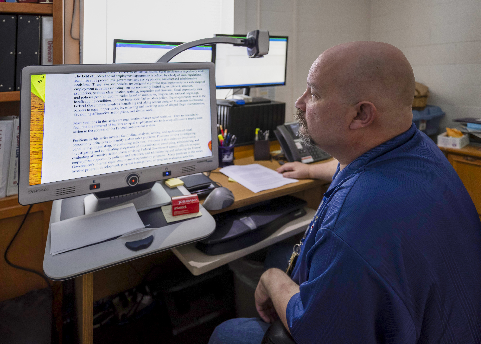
Question: How far does the sliding reading tray at (x=118, y=245) lie from the point of view of this shot?
A. 0.51 metres
B. 1.02 metres
Answer: B

Question: How long is the sliding reading tray at (x=118, y=245) in actual size?
A. 0.27 metres
B. 0.45 metres
Answer: B

Question: Depth estimate for the computer monitor at (x=114, y=127), please.
A. 0.63 metres
B. 1.10 metres
C. 1.91 metres
D. 3.30 metres
Answer: B

Question: How long is the computer monitor at (x=114, y=127)?
A. 1.10 metres
B. 2.28 metres
C. 0.54 metres
D. 0.26 metres
Answer: C

Question: Tell me the distance from the viewpoint to the white paper on reading tray at (x=93, y=228).
A. 1.07 metres
B. 1.80 metres
Answer: A

